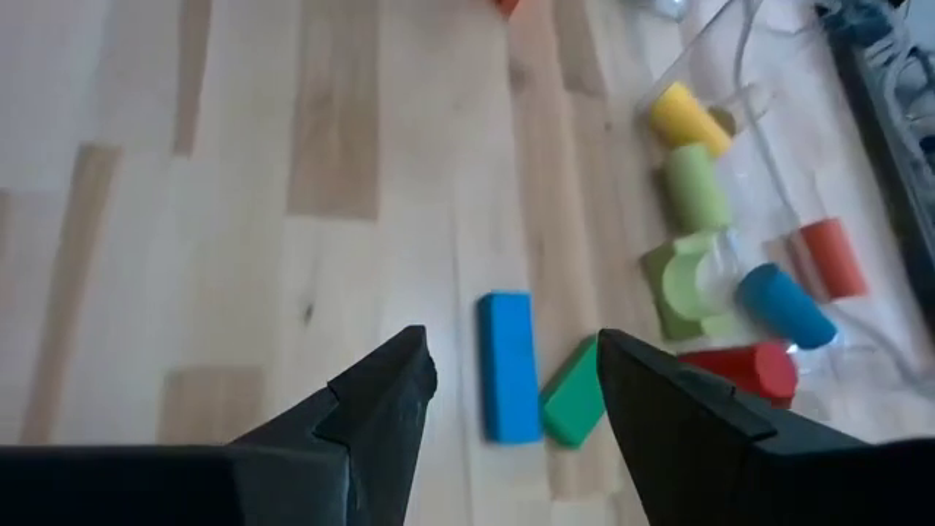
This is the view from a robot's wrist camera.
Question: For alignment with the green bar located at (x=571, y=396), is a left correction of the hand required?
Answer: No.

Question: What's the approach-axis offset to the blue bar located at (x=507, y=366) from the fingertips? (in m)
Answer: Roughly 0.109 meters.

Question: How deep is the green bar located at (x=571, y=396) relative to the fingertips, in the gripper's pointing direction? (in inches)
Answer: Roughly 4.3 inches.

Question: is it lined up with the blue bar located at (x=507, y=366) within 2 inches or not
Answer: No.

